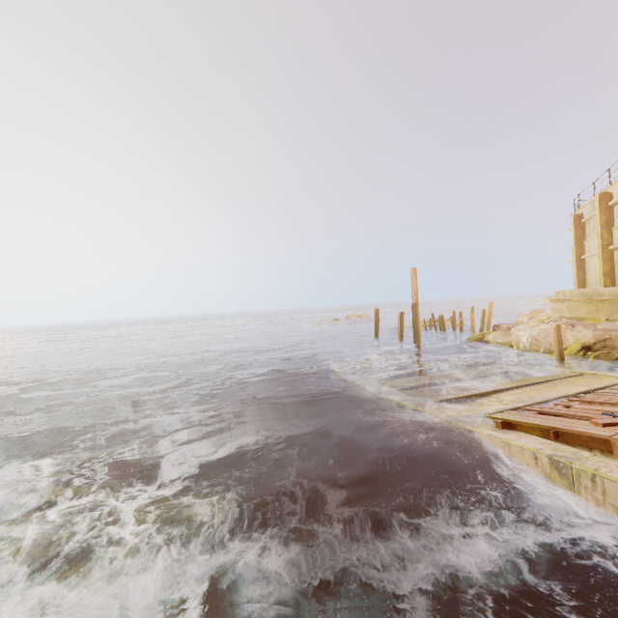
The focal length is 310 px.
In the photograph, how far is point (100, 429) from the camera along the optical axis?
10812 mm

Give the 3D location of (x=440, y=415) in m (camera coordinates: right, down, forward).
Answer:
(3.13, 2.53, 7.33)

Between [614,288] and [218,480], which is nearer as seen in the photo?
[218,480]

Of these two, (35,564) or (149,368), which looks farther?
(149,368)

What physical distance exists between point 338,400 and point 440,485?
6.61 m

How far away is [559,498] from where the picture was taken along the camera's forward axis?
4.71 meters

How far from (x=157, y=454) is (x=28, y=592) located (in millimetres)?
4113

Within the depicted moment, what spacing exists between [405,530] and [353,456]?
9.42 feet

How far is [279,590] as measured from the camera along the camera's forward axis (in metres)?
3.89

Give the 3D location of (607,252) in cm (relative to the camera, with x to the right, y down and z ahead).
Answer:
(1501, -284, 1552)

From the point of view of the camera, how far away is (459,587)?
3775mm

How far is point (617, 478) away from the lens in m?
4.04

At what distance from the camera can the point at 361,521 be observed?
5.14 metres

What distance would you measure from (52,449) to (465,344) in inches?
844

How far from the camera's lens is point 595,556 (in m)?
4.06

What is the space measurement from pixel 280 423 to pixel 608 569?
7972 mm

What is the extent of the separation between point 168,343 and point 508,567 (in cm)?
4361

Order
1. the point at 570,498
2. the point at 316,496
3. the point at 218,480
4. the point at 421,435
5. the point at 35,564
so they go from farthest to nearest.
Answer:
the point at 421,435
the point at 218,480
the point at 316,496
the point at 570,498
the point at 35,564

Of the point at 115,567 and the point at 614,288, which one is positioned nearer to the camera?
the point at 115,567

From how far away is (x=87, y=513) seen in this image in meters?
5.23

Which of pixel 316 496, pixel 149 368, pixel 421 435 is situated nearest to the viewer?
pixel 316 496

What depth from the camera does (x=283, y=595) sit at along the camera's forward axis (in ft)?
12.5

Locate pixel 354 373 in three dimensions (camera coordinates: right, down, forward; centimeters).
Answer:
(200, 279, 1345)
